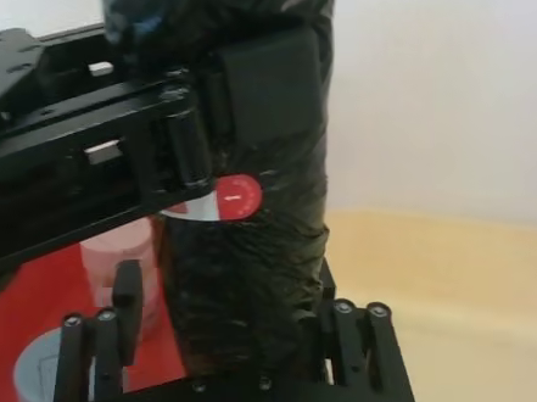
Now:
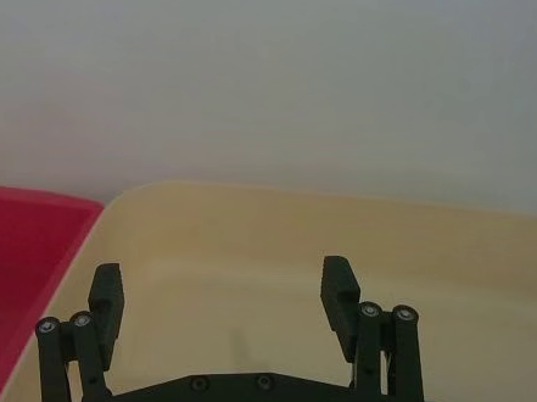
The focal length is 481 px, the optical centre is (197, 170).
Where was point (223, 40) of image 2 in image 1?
[418, 68]
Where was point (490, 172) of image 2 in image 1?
out of view
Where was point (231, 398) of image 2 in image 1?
on the gripper
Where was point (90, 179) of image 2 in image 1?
hidden
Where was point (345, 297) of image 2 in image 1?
on the gripper
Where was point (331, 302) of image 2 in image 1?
on the gripper
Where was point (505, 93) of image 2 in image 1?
out of view
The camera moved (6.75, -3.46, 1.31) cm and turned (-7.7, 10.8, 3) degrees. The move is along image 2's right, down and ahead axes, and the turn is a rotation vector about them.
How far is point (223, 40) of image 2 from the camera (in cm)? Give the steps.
In image 1: (418, 68)
Lens distortion: small
Corrected for the turn = (418, 68) rotated by (7.7, -10.8, -3) degrees = (315, -2)
Parallax in x = 315 − 223 = 92 px
Pixels from centre = 315 − 197 = 118 px
Depth = (focal length × move right − pixels from centre × move ahead) ÷ parallax = (481 × 6.75 − 118 × 1.31) ÷ 92 = (3246.75 − 154.58) ÷ 92 = 3092.17 ÷ 92 = 33.6 cm
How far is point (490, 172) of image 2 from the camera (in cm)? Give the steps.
In image 1: out of view, so can't triangulate
Depth by eye ≈ 34.1 cm
